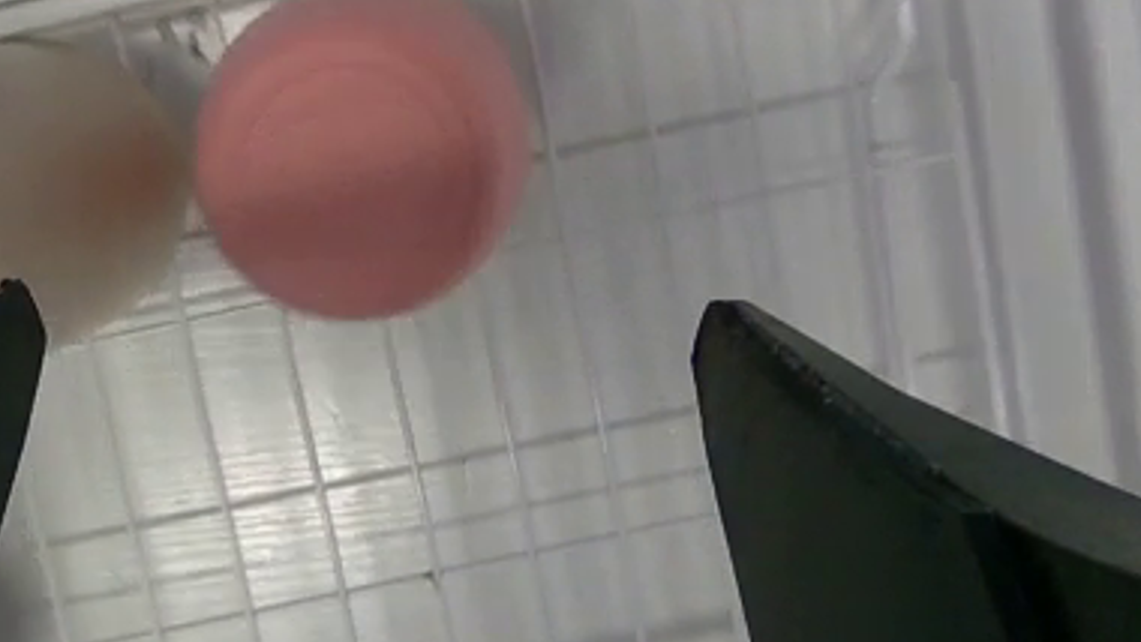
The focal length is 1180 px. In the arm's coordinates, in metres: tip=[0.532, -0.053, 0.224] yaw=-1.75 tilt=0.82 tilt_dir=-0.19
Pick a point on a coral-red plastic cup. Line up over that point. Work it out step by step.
Coral-red plastic cup: pixel (364, 160)
Going straight down, the gripper lands at: (377, 266)
Offset right in the picture ≈ -0.002 m
Offset up in the picture ≈ 0.019 m
Picture right, in the arm's axes = (cos(yaw), sin(yaw)) = (cos(-1.75), sin(-1.75)) = (-0.178, -0.984)
Picture up, in the arm's axes = (-sin(yaw), cos(yaw)) = (0.984, -0.178)
Move = offset right × picture right + offset up × picture up = -0.002 × (-0.178, -0.984) + 0.019 × (0.984, -0.178) = (0.019, -0.001) m
New position = tip + move = (0.532, -0.053) + (0.019, -0.001) = (0.551, -0.054) m
Distance to move = √(0.019² + (-0.001)²) = 0.019 m
Already lined up (within 0.02 m)? 0.019 < 0.02, so yes
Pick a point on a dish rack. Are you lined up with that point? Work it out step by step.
Dish rack: pixel (358, 604)
Going straight down, the gripper lands at: (377, 266)
Offset right in the picture ≈ -0.011 m
Offset up in the picture ≈ -0.129 m
Picture right, in the arm's axes = (cos(yaw), sin(yaw)) = (cos(-1.75), sin(-1.75)) = (-0.178, -0.984)
Picture up, in the arm's axes = (-sin(yaw), cos(yaw)) = (0.984, -0.178)
Move = offset right × picture right + offset up × picture up = -0.011 × (-0.178, -0.984) + (-0.129) × (0.984, -0.178) = (-0.125, 0.034) m
New position = tip + move = (0.532, -0.053) + (-0.125, 0.034) = (0.407, -0.019) m
Distance to move = √((-0.125)² + 0.034²) = 0.130 m
Lined up (within 0.02 m)? 0.130 ≥ 0.02, so no
